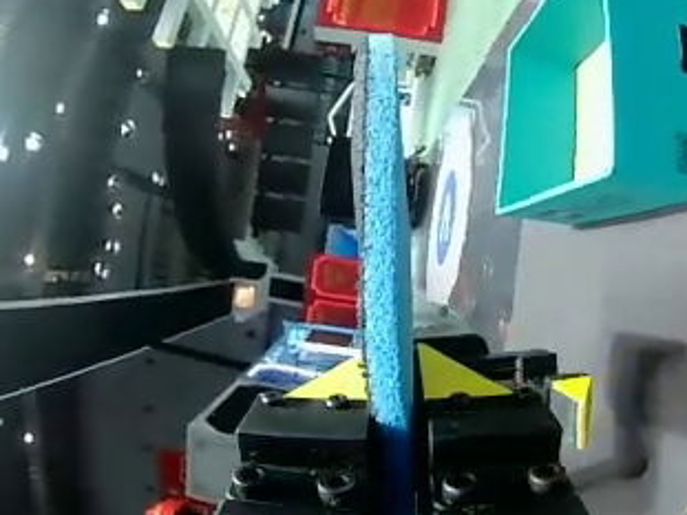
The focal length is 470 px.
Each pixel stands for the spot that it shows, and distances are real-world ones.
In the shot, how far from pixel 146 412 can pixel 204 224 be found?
3474 millimetres

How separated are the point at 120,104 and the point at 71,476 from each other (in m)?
6.011

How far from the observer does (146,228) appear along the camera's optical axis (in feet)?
25.472

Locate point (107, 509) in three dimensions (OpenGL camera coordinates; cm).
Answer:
(-391.6, -424.9, -616.7)

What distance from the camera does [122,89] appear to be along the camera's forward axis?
6.319m

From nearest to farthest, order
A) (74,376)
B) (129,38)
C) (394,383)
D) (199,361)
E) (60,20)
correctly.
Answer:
(394,383)
(60,20)
(129,38)
(74,376)
(199,361)

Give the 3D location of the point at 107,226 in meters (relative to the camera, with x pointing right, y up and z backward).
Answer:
(-3.832, 0.362, -6.899)

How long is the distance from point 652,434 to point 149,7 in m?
7.771

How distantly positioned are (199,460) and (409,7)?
7494 millimetres

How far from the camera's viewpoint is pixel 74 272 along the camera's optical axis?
645.0 centimetres

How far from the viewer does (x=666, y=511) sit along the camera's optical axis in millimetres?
358

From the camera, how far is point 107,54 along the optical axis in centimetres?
577.6

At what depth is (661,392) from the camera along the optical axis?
1.377ft

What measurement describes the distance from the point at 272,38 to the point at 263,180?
8.578 ft

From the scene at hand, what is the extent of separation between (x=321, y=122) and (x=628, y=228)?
24.084 ft

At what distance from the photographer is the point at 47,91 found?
5028 mm

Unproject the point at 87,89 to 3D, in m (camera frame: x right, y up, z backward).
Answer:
(-3.761, 2.213, -5.703)

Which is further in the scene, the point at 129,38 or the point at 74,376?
the point at 74,376

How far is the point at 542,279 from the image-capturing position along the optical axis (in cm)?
83.7

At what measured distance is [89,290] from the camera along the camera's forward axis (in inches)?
268.47

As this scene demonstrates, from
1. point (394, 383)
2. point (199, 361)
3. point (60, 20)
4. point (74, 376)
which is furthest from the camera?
point (199, 361)

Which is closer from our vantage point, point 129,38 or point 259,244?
point 129,38

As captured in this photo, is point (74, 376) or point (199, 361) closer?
point (74, 376)
